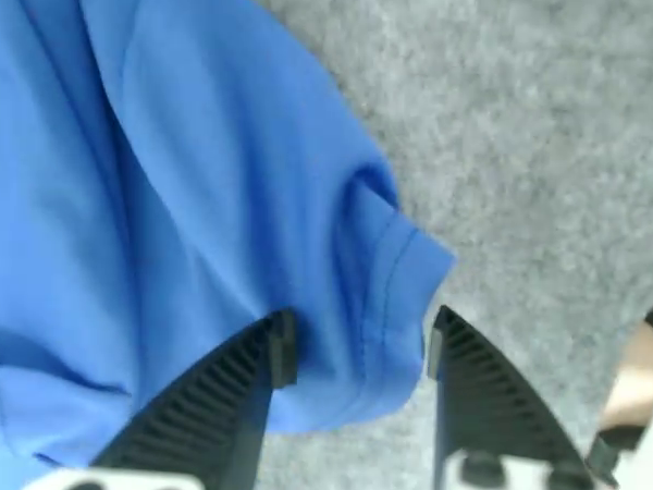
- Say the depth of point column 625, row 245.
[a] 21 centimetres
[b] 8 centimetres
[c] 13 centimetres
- c
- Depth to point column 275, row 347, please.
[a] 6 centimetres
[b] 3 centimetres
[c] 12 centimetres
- c
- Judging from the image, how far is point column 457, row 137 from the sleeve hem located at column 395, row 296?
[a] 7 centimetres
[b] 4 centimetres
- b
